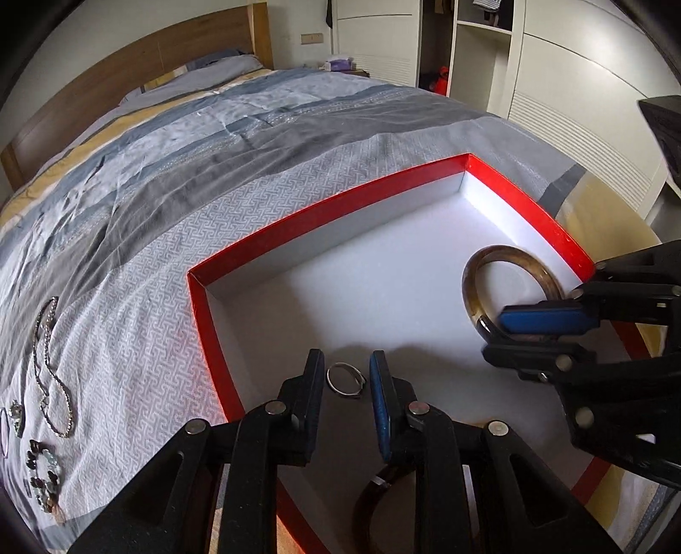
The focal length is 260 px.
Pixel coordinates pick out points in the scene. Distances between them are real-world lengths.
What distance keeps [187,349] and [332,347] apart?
0.084 m

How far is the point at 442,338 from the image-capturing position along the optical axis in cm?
13.0

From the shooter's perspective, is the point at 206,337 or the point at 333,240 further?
the point at 333,240

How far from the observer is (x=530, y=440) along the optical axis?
9.6 cm

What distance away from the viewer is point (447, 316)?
137 millimetres

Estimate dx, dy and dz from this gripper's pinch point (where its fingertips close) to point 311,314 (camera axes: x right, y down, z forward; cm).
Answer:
(-1.8, -2.2, 0.9)

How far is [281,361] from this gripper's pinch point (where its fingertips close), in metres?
0.032

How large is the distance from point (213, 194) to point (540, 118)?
1.194m

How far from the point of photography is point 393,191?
154 mm

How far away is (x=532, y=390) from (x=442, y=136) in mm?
304

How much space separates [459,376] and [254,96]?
725 millimetres

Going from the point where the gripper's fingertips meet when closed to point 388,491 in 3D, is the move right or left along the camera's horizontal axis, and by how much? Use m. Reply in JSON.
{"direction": "right", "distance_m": 0.019}

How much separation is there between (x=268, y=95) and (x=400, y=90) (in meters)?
0.322

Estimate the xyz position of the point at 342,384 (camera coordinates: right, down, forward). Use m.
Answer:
(-0.001, 0.045, 0.119)

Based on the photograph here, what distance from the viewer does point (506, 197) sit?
15.4 centimetres

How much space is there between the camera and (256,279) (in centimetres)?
14.4

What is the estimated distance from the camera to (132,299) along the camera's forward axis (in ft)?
0.484

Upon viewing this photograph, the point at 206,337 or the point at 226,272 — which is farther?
the point at 226,272

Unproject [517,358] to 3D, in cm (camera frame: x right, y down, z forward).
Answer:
(8.1, 3.2, 10.2)

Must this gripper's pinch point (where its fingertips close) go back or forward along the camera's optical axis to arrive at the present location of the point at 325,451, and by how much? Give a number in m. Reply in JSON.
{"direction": "back", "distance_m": 0.028}

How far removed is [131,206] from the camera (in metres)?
0.228

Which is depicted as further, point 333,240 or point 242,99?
point 242,99

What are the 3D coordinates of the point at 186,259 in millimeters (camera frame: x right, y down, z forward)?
(-117, -23, 167)

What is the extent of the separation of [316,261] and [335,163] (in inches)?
4.77

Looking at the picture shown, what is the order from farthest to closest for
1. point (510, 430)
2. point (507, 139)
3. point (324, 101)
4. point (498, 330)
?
point (324, 101), point (507, 139), point (498, 330), point (510, 430)

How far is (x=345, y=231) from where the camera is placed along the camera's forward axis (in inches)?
6.18

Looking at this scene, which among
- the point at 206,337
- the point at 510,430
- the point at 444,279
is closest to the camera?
the point at 510,430
